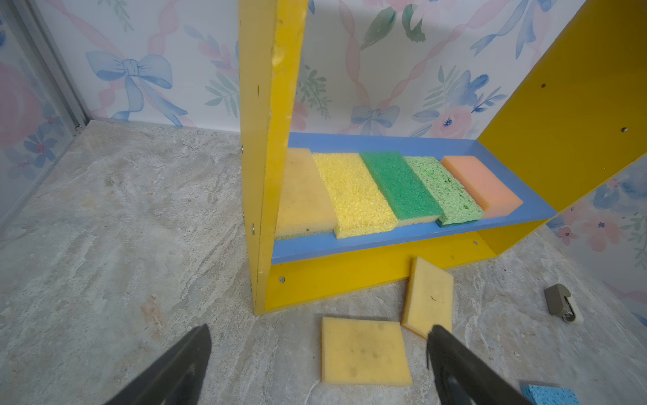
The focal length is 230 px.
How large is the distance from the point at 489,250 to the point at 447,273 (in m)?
0.169

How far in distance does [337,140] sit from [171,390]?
33.3 cm

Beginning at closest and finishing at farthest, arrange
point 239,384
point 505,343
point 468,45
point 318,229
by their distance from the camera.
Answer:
point 318,229
point 239,384
point 505,343
point 468,45

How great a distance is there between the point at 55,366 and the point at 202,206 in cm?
23.9

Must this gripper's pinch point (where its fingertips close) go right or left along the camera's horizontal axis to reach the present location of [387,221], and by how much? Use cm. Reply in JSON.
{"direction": "right", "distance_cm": 8.0}

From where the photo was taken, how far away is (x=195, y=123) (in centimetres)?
55.8

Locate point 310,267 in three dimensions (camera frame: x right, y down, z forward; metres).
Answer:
(-0.013, 0.088, 0.363)

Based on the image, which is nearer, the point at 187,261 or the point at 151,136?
the point at 187,261

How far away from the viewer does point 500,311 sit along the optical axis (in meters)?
0.411

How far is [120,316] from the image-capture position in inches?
10.92

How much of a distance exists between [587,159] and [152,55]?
0.784 meters

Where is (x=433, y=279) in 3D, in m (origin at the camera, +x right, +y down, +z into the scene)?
(0.194, 0.112, 0.381)

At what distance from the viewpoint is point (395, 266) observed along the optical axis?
40.3 centimetres

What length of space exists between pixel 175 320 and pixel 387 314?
0.299 metres

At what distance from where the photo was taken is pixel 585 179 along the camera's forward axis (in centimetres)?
35.5

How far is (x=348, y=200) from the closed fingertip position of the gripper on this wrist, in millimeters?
182

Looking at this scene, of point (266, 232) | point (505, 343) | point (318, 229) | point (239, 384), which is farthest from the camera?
point (505, 343)

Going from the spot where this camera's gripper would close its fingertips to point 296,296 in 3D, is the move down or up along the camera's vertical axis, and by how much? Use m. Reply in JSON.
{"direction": "down", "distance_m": 0.069}

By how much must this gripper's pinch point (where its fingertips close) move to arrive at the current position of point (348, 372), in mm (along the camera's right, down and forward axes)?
(38, 137, 183)

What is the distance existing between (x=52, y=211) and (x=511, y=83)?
3.467ft

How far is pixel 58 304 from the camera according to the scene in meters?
0.270

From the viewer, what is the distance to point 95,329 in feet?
0.866

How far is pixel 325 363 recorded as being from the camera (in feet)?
0.913

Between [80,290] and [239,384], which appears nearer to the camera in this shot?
[239,384]

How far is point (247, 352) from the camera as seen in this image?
28.4 cm

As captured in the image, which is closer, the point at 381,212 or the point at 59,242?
the point at 381,212

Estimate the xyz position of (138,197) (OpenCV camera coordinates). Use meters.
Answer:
(-0.305, -0.017, 0.386)
